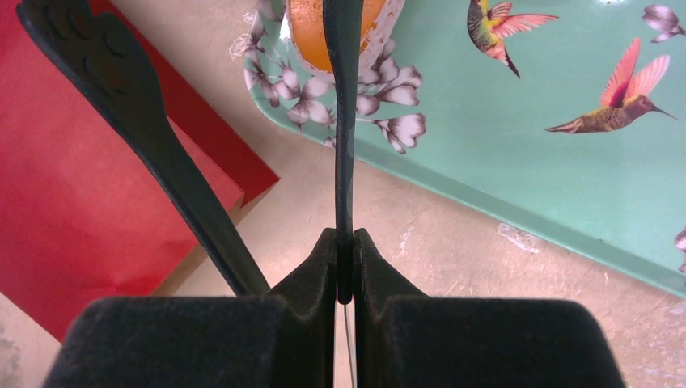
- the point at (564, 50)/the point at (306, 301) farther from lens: the point at (564, 50)
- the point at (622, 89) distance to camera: 8 inches
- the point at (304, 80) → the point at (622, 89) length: 8 inches
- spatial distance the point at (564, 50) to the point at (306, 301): 9 inches
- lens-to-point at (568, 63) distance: 8 inches
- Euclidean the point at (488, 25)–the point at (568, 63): 2 inches
